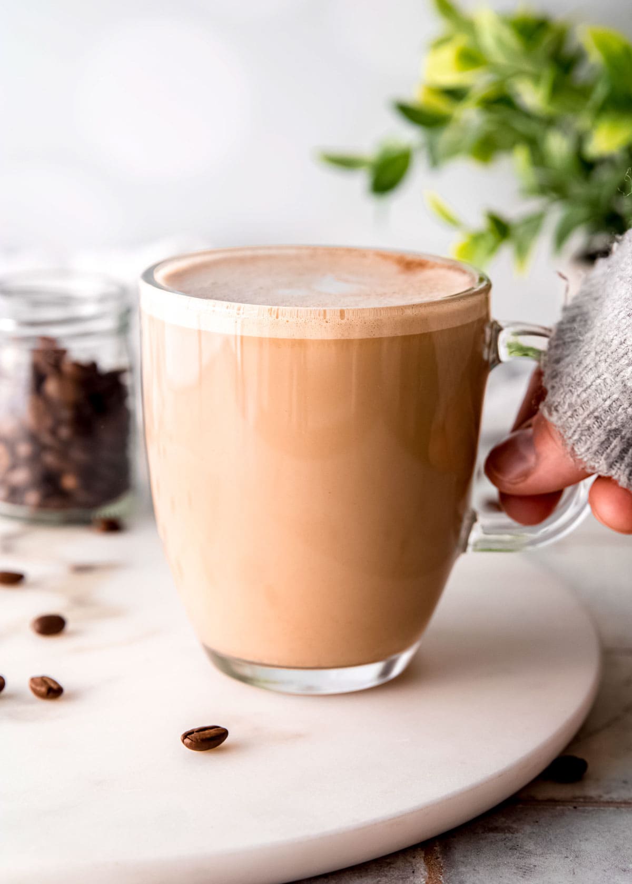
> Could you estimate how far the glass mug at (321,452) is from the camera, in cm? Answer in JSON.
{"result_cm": 33.4}
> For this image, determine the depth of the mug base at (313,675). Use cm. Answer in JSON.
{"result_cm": 36.0}
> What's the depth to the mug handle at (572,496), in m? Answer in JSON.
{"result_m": 0.383}
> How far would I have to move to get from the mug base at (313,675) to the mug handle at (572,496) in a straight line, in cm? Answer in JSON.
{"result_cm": 8.3}
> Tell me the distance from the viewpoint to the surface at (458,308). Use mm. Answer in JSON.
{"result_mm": 340}
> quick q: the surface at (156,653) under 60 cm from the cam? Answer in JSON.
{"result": true}
